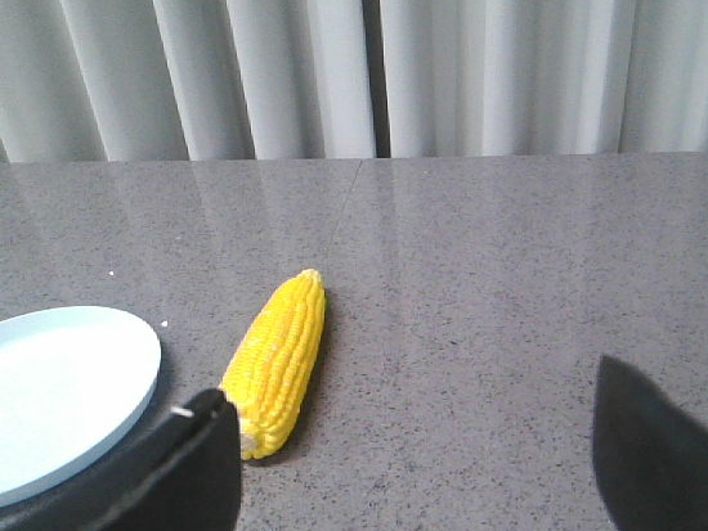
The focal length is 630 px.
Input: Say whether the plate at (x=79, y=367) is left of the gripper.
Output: yep
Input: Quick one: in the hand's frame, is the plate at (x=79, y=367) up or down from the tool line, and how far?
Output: 16.7 cm down
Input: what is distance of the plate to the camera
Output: approximately 46.3 cm
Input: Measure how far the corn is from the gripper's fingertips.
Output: approximately 27.6 cm
